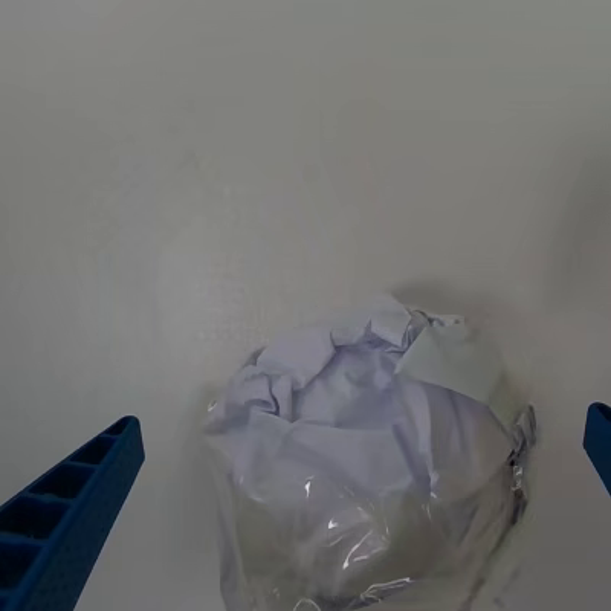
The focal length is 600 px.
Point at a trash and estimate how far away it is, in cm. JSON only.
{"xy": [367, 498], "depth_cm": 9.9}
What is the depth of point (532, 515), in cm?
16.6
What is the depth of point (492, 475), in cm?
10.5
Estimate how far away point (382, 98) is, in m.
0.174
